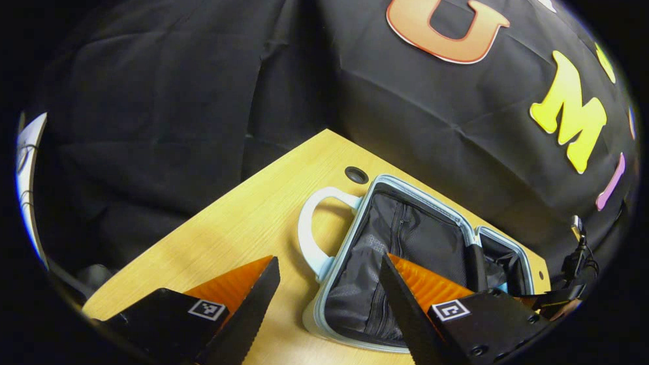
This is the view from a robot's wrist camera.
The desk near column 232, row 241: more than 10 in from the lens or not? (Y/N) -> N
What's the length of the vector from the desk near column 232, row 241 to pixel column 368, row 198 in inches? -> 6.9
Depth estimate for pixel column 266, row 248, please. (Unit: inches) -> 8.4
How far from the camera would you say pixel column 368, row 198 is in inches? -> 10.3
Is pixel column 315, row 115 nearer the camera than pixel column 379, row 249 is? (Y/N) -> N
